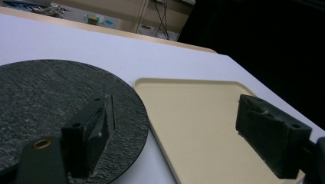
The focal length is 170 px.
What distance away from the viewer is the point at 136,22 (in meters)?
1.69

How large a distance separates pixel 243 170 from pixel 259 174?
0.103ft

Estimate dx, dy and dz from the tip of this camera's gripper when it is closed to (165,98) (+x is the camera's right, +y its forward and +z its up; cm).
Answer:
(-0.5, 21.8, -0.5)

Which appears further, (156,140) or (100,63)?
(100,63)

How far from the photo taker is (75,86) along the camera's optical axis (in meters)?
0.24

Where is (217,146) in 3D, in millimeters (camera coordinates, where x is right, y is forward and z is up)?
(94, 286, -93)

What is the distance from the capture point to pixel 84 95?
0.24 metres

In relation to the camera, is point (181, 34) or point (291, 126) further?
point (181, 34)

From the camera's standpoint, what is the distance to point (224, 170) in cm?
25.0

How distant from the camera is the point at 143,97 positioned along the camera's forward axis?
30.6 cm

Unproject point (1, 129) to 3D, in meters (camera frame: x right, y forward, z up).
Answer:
(-0.164, 0.168, -0.038)

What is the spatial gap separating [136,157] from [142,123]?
1.94 inches

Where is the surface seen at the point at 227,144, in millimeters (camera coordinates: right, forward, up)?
(116, 298, -94)

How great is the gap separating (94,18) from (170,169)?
231.7 cm

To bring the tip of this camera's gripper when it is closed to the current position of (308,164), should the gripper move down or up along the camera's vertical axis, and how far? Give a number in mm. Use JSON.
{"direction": "down", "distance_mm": 19}

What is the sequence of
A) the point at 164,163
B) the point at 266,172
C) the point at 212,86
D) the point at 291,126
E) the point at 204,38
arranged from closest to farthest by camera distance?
the point at 291,126
the point at 164,163
the point at 266,172
the point at 212,86
the point at 204,38

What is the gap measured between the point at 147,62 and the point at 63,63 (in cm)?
20.2

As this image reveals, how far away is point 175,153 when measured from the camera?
0.780 feet

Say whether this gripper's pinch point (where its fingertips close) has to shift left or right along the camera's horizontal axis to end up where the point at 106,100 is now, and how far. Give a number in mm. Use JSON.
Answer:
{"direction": "left", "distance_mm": 38}

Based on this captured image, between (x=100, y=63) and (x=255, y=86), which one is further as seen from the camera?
(x=255, y=86)

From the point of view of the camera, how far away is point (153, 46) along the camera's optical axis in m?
0.52

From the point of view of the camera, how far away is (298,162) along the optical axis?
64 millimetres

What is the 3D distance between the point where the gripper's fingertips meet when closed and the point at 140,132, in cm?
11.8

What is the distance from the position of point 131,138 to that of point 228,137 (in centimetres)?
20.0

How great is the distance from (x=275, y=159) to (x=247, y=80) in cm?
63.2

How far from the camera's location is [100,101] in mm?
83

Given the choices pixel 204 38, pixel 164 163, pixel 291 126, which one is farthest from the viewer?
pixel 204 38
